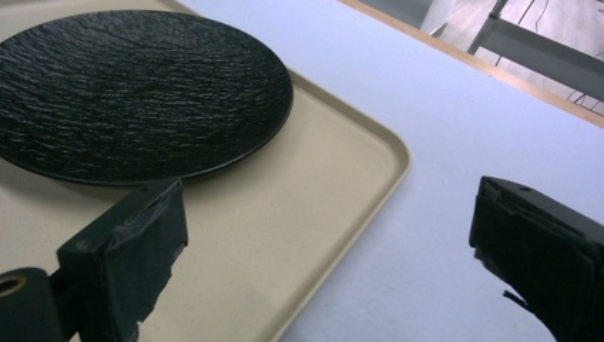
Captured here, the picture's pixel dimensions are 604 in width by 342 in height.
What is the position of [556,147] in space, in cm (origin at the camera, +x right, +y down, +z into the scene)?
(25.7, -2.3, 30.9)

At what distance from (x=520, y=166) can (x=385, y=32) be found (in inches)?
9.74

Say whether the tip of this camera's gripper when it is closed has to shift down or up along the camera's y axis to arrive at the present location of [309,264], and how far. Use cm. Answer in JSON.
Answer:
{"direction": "down", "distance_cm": 4.7}

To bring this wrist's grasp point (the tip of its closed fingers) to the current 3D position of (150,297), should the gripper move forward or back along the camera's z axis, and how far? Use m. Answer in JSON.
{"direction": "back", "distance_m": 0.039}

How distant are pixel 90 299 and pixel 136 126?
0.566ft

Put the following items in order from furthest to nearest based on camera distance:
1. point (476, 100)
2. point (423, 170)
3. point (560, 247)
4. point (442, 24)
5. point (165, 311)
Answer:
point (442, 24), point (476, 100), point (423, 170), point (165, 311), point (560, 247)

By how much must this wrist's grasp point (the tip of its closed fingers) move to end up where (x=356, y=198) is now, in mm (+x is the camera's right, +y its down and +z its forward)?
(29, 13, 102)

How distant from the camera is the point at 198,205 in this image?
187 mm

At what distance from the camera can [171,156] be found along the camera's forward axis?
7.47 inches

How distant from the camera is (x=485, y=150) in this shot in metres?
0.284

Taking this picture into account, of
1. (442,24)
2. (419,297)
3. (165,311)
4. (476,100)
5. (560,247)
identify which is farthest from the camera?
(442,24)

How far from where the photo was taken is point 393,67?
35.7cm

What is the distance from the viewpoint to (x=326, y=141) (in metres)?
0.246

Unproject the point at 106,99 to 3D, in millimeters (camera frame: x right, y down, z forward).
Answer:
(-139, -51, 219)

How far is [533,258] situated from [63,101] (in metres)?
0.261

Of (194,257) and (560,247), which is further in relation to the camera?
(194,257)

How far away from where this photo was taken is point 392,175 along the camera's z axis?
233 millimetres

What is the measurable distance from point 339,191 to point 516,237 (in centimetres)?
14.2

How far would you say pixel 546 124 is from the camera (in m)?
0.335

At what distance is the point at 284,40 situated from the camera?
1.158 feet

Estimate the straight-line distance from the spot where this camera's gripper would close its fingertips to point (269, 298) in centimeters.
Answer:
8.1

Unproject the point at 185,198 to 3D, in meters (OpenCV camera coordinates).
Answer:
(-0.071, 0.017, 0.189)

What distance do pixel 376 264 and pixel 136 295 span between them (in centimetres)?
14.9

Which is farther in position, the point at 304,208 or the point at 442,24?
the point at 442,24

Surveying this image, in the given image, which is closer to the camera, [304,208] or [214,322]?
[214,322]

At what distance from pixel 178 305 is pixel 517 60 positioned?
184.5 centimetres

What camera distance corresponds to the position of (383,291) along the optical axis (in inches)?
7.02
